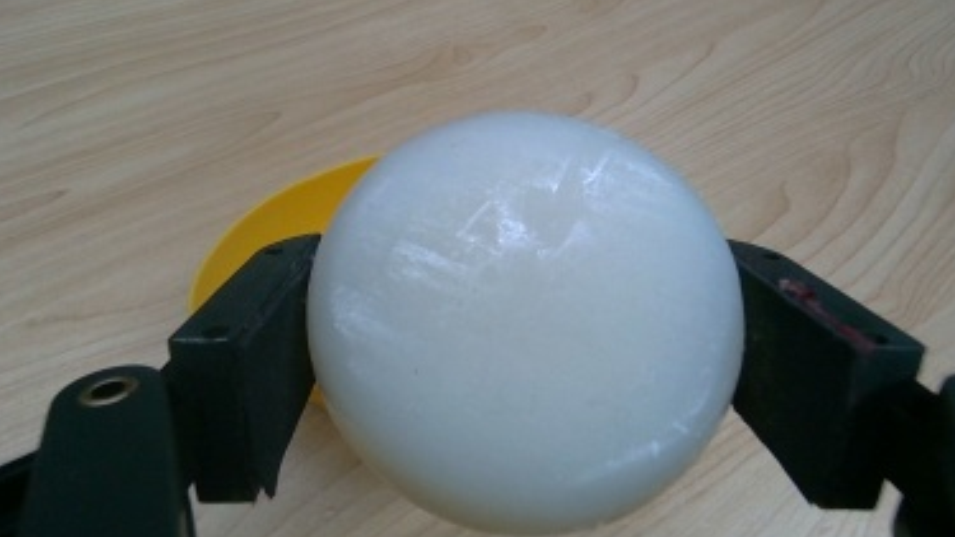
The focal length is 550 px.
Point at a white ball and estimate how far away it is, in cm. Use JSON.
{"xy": [528, 309], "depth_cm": 7.4}
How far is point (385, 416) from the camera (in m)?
0.07
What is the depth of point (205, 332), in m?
0.07
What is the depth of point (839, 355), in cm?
6.8
